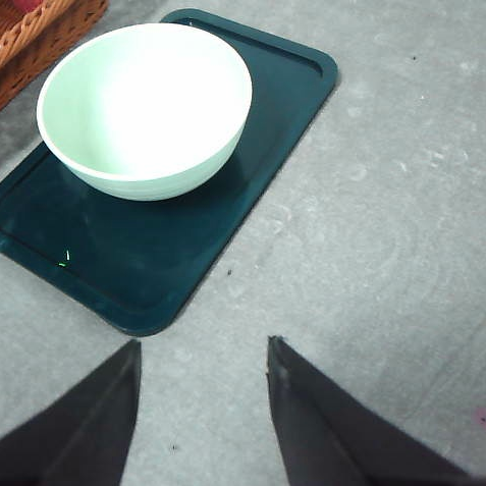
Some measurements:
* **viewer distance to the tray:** 299 millimetres
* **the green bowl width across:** 127 millimetres
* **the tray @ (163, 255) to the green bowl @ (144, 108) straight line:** 115 millimetres
